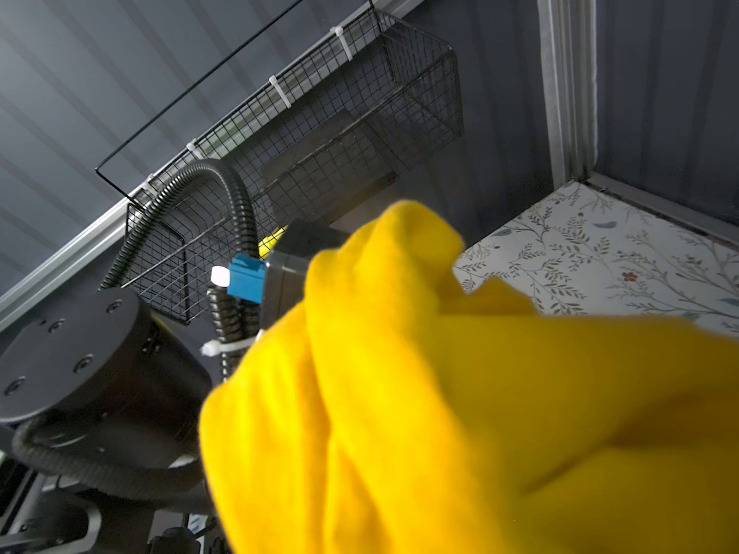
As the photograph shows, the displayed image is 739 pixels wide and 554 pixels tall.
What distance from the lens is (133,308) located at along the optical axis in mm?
115

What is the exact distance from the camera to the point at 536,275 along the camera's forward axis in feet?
1.603

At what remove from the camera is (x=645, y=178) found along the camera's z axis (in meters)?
0.509

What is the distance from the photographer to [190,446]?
0.132 metres

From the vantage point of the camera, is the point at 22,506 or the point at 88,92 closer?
the point at 22,506

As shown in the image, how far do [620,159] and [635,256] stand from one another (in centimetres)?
17.5

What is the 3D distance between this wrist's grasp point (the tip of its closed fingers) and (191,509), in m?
0.109

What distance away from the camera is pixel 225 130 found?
1.203ft

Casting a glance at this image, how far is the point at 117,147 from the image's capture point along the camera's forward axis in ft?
1.109

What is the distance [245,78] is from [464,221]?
422 millimetres

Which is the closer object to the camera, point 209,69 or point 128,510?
point 128,510

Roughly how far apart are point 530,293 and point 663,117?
0.260m

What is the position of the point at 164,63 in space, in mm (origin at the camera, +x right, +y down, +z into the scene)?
(-230, -225, 320)

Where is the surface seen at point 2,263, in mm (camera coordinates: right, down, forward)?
(-490, -16, 362)

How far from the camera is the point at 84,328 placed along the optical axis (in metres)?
0.113

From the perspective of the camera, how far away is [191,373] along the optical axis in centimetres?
13.6

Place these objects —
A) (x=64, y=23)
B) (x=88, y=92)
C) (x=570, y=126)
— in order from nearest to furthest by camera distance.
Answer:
(x=64, y=23), (x=88, y=92), (x=570, y=126)

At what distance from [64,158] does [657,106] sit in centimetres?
73.7

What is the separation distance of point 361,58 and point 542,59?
0.283 m

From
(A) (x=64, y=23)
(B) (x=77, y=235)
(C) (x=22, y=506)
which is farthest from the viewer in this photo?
(B) (x=77, y=235)

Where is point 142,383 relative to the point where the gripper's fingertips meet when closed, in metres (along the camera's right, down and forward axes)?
(-0.075, -0.010, 0.016)

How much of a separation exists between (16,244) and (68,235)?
6.0 cm

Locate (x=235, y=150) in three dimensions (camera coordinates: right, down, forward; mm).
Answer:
(-177, -155, 386)

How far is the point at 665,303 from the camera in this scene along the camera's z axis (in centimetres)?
39.7

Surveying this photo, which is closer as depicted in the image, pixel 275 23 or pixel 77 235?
pixel 275 23

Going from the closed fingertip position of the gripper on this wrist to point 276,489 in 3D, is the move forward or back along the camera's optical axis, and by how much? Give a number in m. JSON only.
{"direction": "back", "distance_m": 0.041}

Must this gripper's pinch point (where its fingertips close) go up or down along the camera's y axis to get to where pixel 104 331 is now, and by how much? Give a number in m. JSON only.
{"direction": "up", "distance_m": 0.029}
